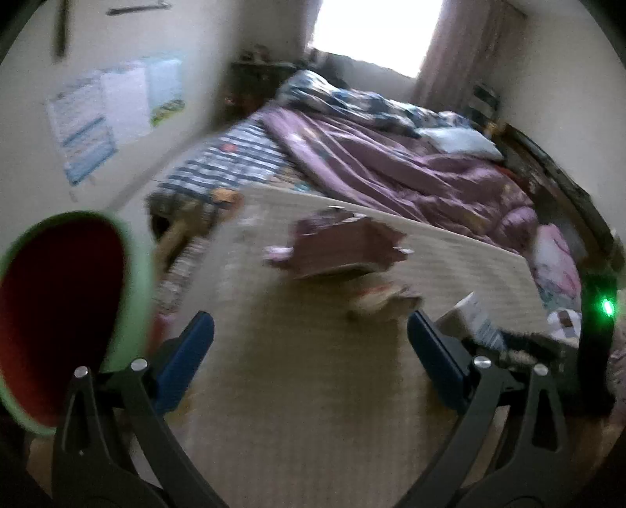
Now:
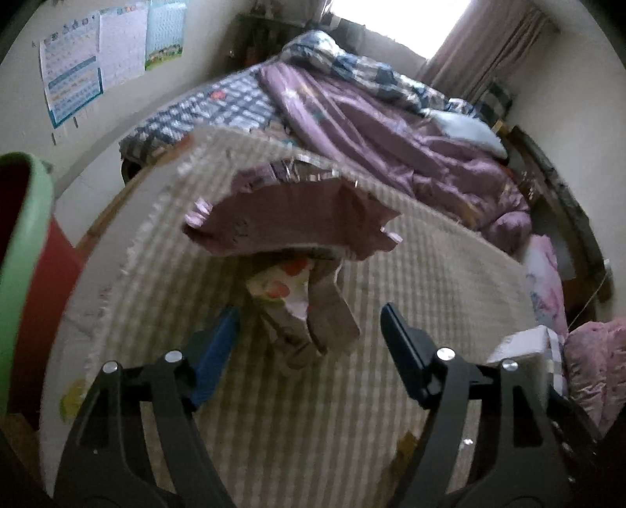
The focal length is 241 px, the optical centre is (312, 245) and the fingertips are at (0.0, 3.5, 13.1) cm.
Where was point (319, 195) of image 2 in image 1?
[353, 231]
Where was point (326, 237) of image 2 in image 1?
[361, 258]
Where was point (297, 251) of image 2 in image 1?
[344, 269]
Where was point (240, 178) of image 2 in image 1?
[300, 227]
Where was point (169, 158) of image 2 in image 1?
[229, 216]
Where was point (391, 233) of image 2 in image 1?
[403, 249]
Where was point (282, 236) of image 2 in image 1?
[333, 261]
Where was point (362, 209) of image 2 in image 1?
[381, 236]
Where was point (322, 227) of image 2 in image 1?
[358, 252]
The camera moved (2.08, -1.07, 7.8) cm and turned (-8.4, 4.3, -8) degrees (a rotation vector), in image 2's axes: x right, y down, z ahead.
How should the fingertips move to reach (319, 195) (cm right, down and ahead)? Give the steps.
Same point in image 1: (353, 231)
Lens distortion: small
With the camera's turn undone = (353, 231) rotated by (8.4, -4.3, 8) degrees = (339, 200)
Shift in x = 339 − 319 = 20 px
Pixels from centre = 339 − 312 = 27 px
Depth = (focal length × move right − pixels from centre × move ahead) / shift = (241 × 2.08 − 27 × 7.8) / 20 = (501.28 − 210.6) / 20 = 290.68 / 20 = 14.5 cm
Right of the camera = (x − centre x) × depth / focal length = (319 − 312) × 14.5 / 241 = 0.4 cm
Down from the camera = (y − centre y) × depth / focal length = (195 − 245) × 14.5 / 241 = -3.0 cm
Offset = (right, down, depth) − fingertips = (0.4, -3.0, 14.5) − (0.0, 3.5, 13.1) = (0.4, -6.5, 1.4) cm
Between the fingers? no
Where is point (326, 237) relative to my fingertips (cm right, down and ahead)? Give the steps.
Same point in image 1: (361, 258)
Lens distortion: small
With the camera's turn undone = (361, 258) rotated by (8.4, -4.3, 8) degrees = (343, 228)
Shift in x = 343 − 326 = 17 px
Pixels from centre = 343 − 312 = 31 px
Depth = (focal length × move right − pixels from centre × move ahead) / shift = (241 × 2.08 − 31 × 7.8) / 17 = (501.28 − 241.8) / 17 = 259.48 / 17 = 15.3 cm
Right of the camera = (x − centre x) × depth / focal length = (326 − 312) × 15.3 / 241 = 0.9 cm
Down from the camera = (y − centre y) × depth / focal length = (237 − 245) × 15.3 / 241 = -0.5 cm
Offset = (right, down, depth) − fingertips = (0.9, -0.5, 15.3) − (0.0, 3.5, 13.1) = (0.9, -4.0, 2.2) cm
Between the fingers? no
